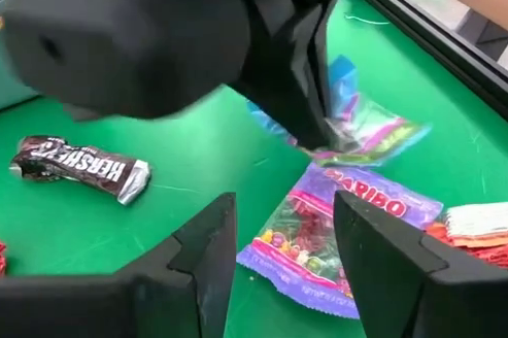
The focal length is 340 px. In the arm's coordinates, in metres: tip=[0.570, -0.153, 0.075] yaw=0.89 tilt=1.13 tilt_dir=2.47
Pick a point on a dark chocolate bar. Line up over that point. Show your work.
Dark chocolate bar: pixel (81, 166)
Going straight down, the gripper lands at: (275, 297)
Gap right in the image ≈ -0.109 m
Gap up in the image ≈ 0.068 m
Image right, in the arm's axes = (cos(yaw), sin(yaw)) = (cos(0.89), sin(0.89)) = (0.629, 0.777)
Image up, in the arm's axes = (-sin(yaw), cos(yaw)) = (-0.777, 0.629)
Move = gap right × image right + gap up × image up = -0.109 × (0.629, 0.777) + 0.068 × (-0.777, 0.629) = (-0.121, -0.042) m
New position = tip + move = (0.570, -0.153) + (-0.121, -0.042) = (0.449, -0.195) m
Length of the move = √((-0.121)² + (-0.042)²) = 0.128 m
Already lined up (within 0.02 m)? 0.128 ≥ 0.02, so no
